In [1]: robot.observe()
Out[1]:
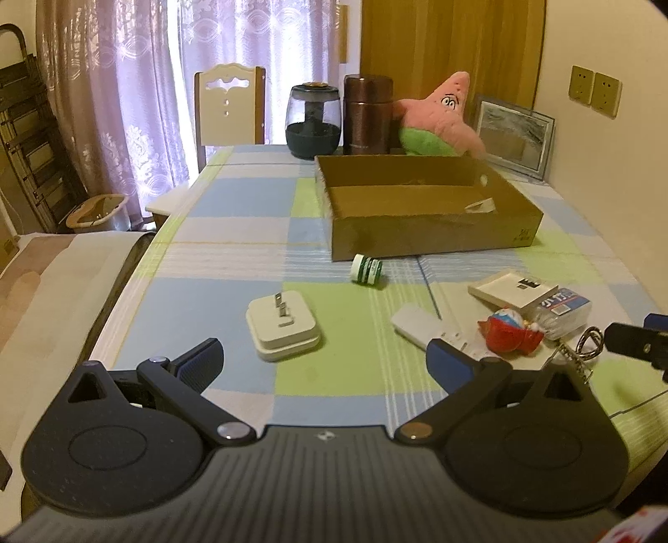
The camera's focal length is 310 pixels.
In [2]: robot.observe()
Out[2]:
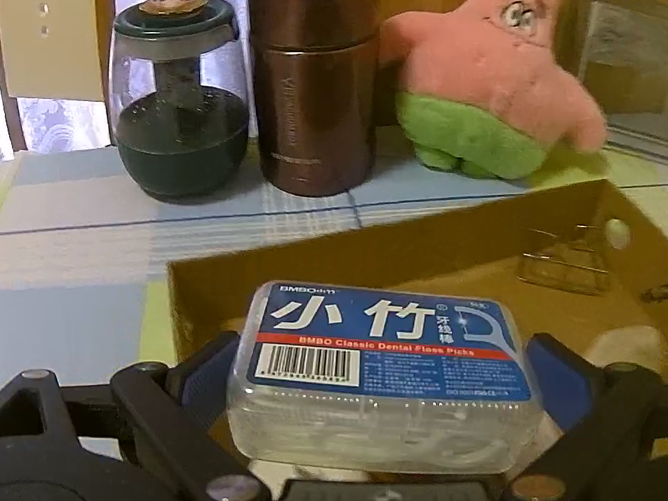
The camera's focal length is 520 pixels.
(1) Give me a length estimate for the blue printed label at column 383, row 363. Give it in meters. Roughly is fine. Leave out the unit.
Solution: 0.07
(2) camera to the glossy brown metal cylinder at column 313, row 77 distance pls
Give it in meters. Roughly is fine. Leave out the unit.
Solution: 0.39
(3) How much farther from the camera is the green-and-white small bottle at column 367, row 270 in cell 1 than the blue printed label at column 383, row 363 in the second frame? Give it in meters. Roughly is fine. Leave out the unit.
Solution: 0.22
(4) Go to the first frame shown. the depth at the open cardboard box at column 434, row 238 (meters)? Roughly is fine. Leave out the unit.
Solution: 0.39
